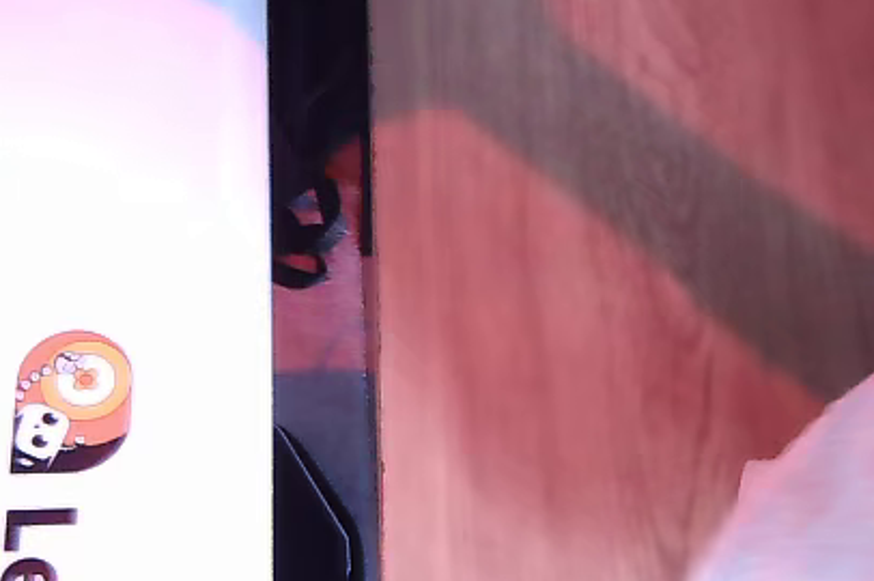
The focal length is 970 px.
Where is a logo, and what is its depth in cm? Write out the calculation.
Pixel: (72, 397)
Edge pixels: (71, 332), (71, 472)
Size in the image = 472 - 332 = 140 px
Physical size ≈ 4.7 cm
Distance from the camera = focal length × physical size / size in the image = 970 × 4.7 / 140 = 32.6 cm
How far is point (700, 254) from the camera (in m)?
0.361
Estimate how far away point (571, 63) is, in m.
0.379
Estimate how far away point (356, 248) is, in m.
0.346
